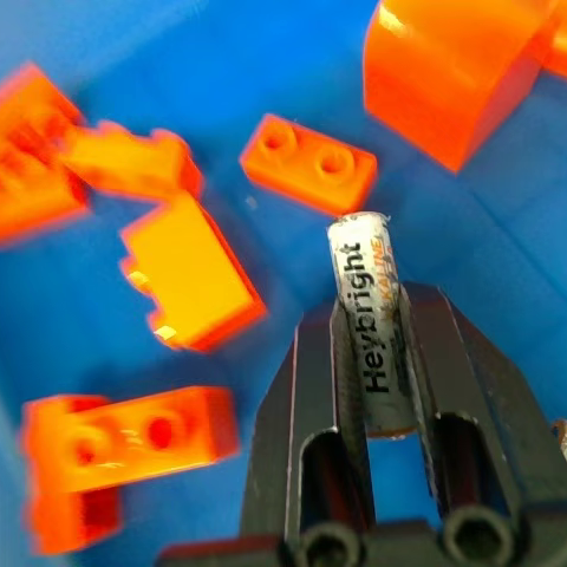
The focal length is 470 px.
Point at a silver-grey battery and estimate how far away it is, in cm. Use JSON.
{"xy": [360, 241], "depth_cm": 10.0}
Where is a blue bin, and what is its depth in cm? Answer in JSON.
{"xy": [562, 241], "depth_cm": 11.6}
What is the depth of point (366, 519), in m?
0.068
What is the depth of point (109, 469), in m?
0.097
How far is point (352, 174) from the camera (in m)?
0.114
